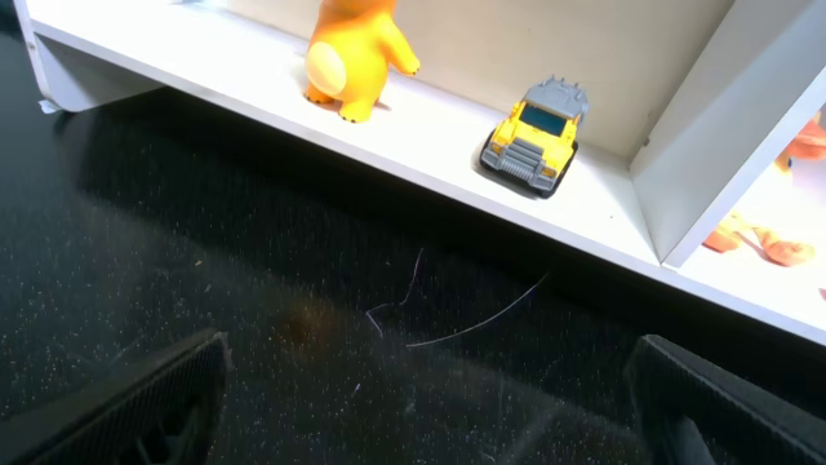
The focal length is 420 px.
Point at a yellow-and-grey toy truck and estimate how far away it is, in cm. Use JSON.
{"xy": [536, 129], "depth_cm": 29.6}
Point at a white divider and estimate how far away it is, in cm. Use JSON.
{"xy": [716, 123], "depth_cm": 28.9}
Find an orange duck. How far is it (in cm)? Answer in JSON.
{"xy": [351, 58], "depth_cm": 30.5}
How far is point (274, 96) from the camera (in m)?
0.343
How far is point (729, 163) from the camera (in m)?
0.256
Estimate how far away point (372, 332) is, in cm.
29.4
